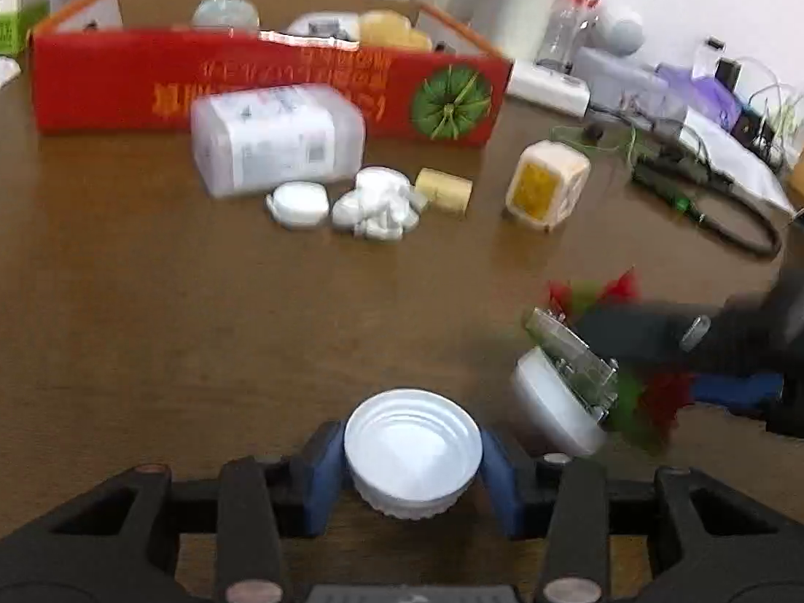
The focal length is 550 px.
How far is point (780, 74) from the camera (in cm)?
79.3
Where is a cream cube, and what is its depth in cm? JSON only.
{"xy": [547, 184], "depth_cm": 29.9}
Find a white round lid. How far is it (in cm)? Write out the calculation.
Pixel: (297, 204)
Opposite edges: (266, 205), (329, 205)
Size in the image = 329 - 266 = 63 px
Real size ≈ 3.1 cm
Depth = focal length * real size / size in the image = 550 * 3.1 / 63 = 27.1 cm
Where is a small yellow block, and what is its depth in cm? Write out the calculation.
Pixel: (445, 189)
Opposite edges: (414, 183), (469, 199)
Size in the image = sqrt((469 - 414)^2 + (199 - 183)^2) = 57 px
Real size ≈ 3.2 cm
Depth = focal length * real size / size in the image = 550 * 3.2 / 57 = 30.9 cm
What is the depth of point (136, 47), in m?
0.270
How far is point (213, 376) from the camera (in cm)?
18.2
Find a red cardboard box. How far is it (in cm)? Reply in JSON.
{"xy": [275, 63], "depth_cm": 30.5}
